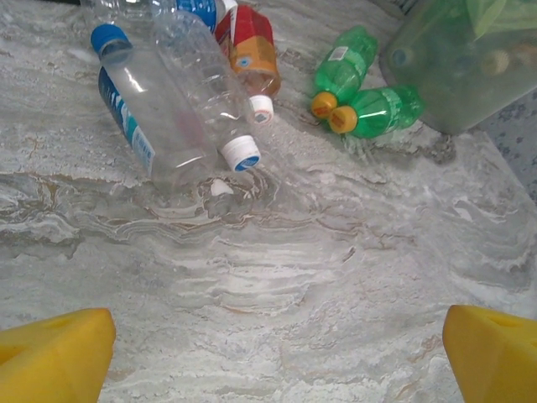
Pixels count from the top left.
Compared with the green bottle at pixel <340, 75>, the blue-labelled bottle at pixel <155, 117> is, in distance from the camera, closer.
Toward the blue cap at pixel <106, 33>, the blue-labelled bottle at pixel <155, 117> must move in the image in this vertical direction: up.
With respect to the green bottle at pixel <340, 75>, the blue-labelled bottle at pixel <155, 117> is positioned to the left in the frame.
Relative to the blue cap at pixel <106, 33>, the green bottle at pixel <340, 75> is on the right in the image.
